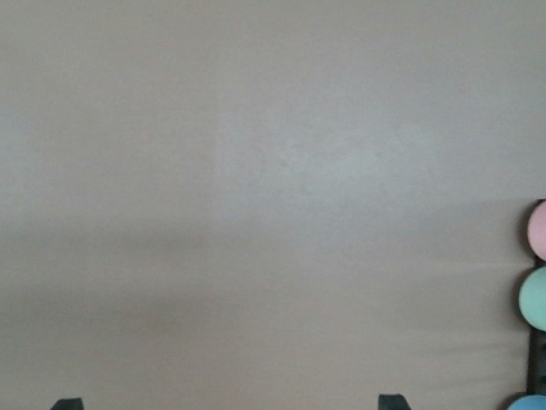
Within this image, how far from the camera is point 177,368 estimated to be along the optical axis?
0.577 m

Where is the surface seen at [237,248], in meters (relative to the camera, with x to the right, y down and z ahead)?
(-0.042, 0.051, 0.577)

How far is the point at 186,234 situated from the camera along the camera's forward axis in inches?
22.63

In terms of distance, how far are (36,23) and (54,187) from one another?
18.6 centimetres

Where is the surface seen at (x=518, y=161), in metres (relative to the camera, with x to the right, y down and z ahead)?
(0.288, -0.051, 0.588)

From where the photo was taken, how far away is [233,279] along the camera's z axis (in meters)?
0.578

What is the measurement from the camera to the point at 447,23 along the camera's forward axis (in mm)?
583

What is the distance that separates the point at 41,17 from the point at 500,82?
1.750 ft

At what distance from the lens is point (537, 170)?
0.589 meters

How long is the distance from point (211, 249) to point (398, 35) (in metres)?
0.329

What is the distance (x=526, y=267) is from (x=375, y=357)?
0.684 feet

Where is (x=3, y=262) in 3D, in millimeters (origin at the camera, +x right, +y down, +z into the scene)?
(-314, 67, 569)

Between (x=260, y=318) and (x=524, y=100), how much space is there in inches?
15.77

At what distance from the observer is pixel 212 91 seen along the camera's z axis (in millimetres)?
574

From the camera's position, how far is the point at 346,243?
22.92 inches

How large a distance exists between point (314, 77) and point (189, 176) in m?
0.183

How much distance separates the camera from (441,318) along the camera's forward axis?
58.8cm

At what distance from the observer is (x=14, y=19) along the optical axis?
1.855ft
